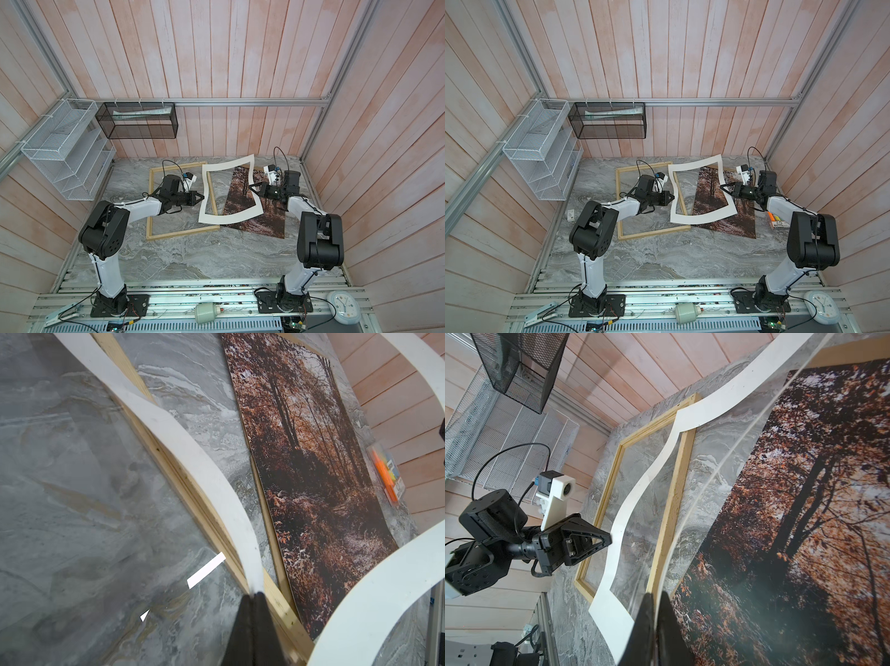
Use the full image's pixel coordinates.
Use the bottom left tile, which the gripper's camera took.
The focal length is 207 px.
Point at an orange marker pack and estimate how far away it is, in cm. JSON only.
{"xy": [386, 476], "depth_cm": 45.7}
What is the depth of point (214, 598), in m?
0.165
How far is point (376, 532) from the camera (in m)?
0.367
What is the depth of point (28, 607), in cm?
10.6
